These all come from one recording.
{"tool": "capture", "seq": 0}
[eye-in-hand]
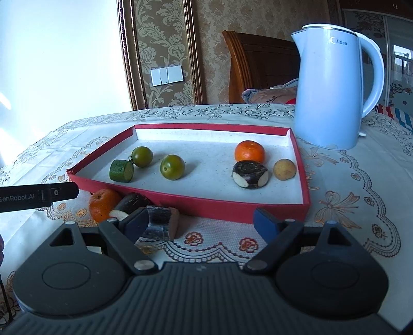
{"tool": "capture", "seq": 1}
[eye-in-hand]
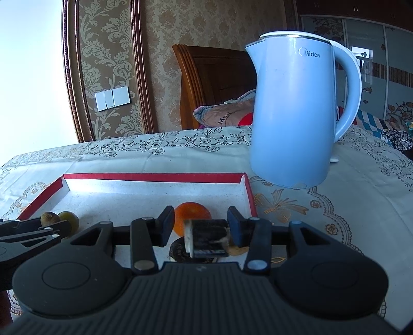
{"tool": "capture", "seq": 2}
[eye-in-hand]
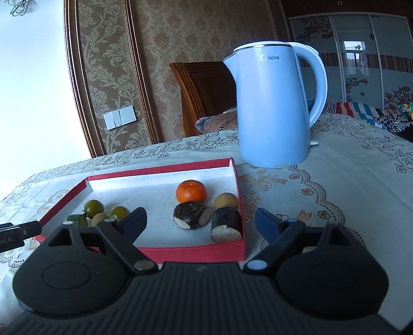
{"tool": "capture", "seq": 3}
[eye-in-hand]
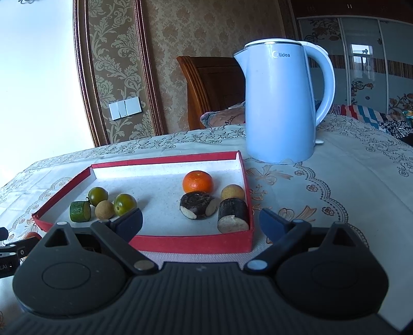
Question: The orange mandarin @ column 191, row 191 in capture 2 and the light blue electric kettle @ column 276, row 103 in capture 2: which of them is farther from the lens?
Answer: Of the two, the orange mandarin @ column 191, row 191 in capture 2 and the light blue electric kettle @ column 276, row 103 in capture 2, the farther is the light blue electric kettle.

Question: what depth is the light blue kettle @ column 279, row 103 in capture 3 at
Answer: The distance from the camera to the light blue kettle @ column 279, row 103 in capture 3 is 307 mm.

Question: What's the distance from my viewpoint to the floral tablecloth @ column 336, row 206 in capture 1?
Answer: Seen from the camera, the floral tablecloth @ column 336, row 206 in capture 1 lies at a depth of 217 mm.

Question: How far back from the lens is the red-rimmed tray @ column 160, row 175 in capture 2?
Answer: Judging by eye, the red-rimmed tray @ column 160, row 175 in capture 2 is 349 mm from the camera.

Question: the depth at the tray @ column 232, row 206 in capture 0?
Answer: Judging by eye, the tray @ column 232, row 206 in capture 0 is 172 mm from the camera.

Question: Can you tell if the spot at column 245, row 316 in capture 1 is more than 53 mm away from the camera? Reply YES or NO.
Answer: NO

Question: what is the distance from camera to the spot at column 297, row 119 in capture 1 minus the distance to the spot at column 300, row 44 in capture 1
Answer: The distance from the camera to the spot at column 297, row 119 in capture 1 minus the distance to the spot at column 300, row 44 in capture 1 comes out to 49 mm.

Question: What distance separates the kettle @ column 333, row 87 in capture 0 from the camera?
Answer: The picture puts the kettle @ column 333, row 87 in capture 0 at a depth of 258 mm.

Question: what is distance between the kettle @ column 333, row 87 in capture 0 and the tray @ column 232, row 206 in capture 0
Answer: From the kettle @ column 333, row 87 in capture 0 to the tray @ column 232, row 206 in capture 0 it is 277 mm.

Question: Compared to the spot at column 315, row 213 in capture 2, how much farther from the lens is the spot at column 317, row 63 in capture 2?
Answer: Along the optical axis, the spot at column 317, row 63 in capture 2 is offset behind the spot at column 315, row 213 in capture 2 by 88 mm.

